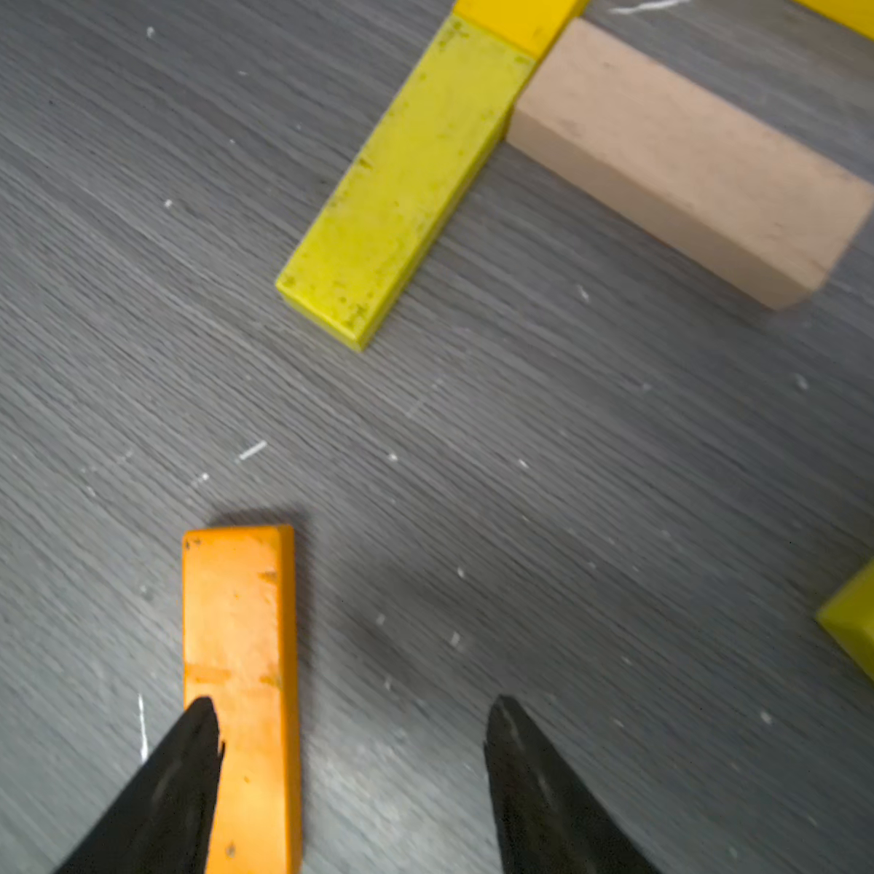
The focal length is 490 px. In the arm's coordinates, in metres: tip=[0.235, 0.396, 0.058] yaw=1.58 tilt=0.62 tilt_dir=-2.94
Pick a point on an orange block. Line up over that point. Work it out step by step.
Orange block: pixel (240, 643)
Going straight down, the gripper lands at: (388, 658)
Error right in the image ≈ -0.036 m
Error up in the image ≈ 0.007 m
Image right, in the arm's axes = (cos(yaw), sin(yaw)) = (cos(1.58), sin(1.58)) = (-0.009, 1.000)
Image up, in the arm's axes = (-sin(yaw), cos(yaw)) = (-1.000, -0.009)
Move = error right * image right + error up * image up = -0.036 * (-0.009, 1.000) + 0.007 * (-1.000, -0.009) = (-0.007, -0.036) m
Goal = tip + move = (0.235, 0.396) + (-0.007, -0.036) = (0.228, 0.360) m
Distance to move = sqrt((-0.007)^2 + (-0.036)^2) = 0.037 m
Already lined up (within 0.02 m)? 0.037 >= 0.02, so no
